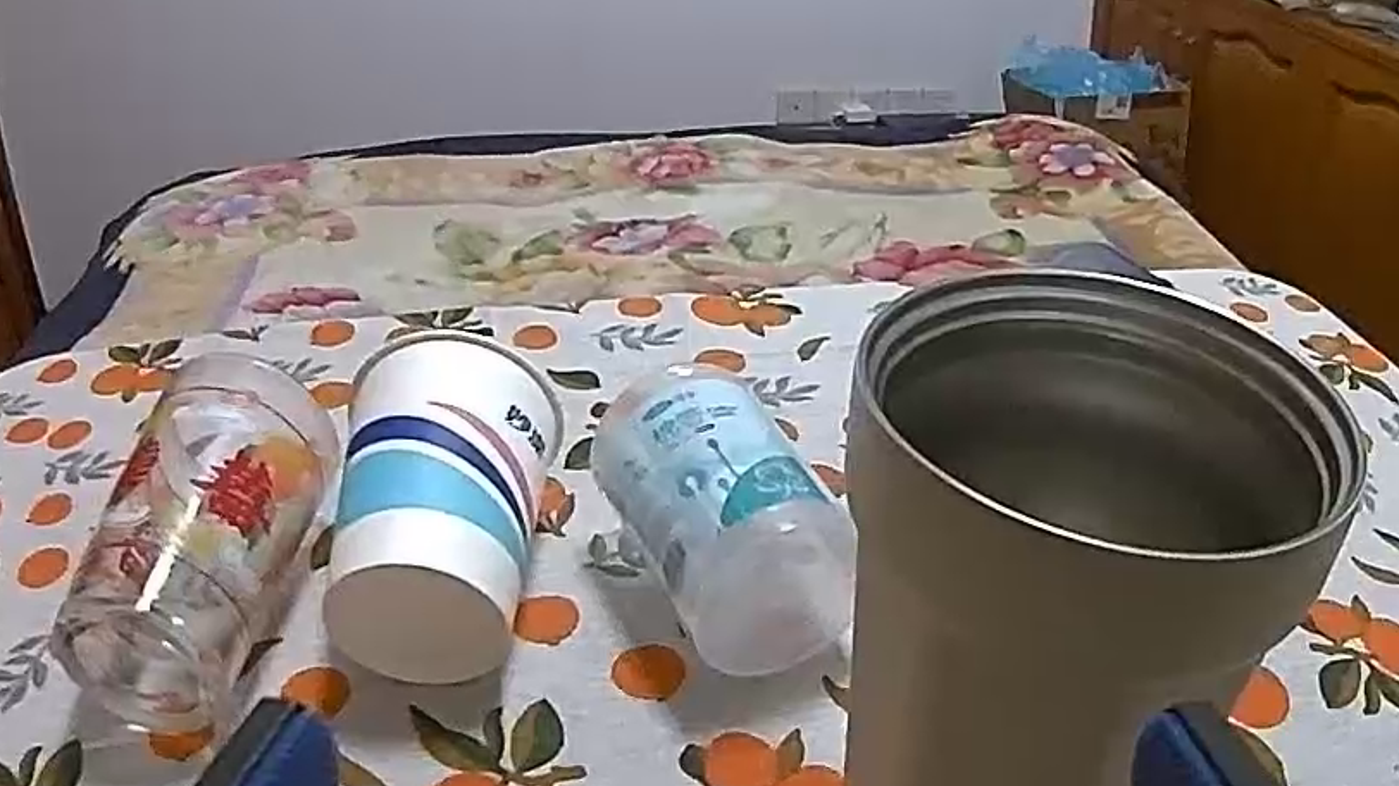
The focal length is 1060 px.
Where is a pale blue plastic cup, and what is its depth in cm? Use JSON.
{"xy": [733, 517], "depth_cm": 27.1}
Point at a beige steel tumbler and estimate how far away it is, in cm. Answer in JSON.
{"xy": [1025, 655], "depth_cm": 15.3}
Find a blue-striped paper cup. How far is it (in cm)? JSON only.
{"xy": [440, 517], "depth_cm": 26.5}
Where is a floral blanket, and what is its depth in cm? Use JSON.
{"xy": [664, 207], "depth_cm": 128.4}
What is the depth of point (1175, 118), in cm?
193.8
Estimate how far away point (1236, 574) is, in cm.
13.7
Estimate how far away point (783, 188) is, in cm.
135.3
